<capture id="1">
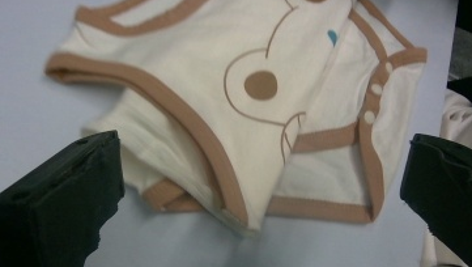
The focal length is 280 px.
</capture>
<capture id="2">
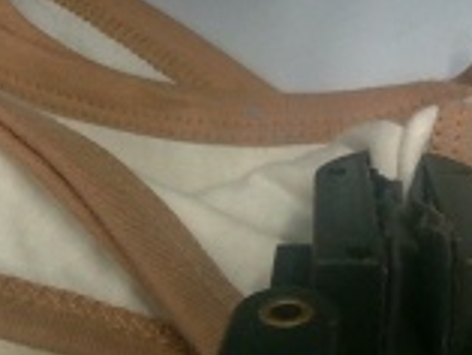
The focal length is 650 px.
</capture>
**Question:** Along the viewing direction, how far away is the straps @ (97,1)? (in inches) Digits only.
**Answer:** 5.3

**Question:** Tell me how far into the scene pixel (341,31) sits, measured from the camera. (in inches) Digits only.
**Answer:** 5.5

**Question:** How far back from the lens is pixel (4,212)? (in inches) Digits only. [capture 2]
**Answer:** 4.3

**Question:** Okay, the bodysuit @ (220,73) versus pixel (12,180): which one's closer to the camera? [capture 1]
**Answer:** pixel (12,180)

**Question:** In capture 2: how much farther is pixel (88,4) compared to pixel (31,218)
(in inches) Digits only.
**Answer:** 1.1

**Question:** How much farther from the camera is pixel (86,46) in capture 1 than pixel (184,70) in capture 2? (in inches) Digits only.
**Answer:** 2.6

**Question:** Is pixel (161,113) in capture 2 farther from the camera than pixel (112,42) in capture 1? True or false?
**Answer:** false

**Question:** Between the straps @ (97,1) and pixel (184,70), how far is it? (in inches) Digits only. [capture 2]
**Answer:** 1.2

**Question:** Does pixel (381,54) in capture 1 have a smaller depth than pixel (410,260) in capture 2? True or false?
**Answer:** false

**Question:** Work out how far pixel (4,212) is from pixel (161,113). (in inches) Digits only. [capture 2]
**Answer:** 1.1

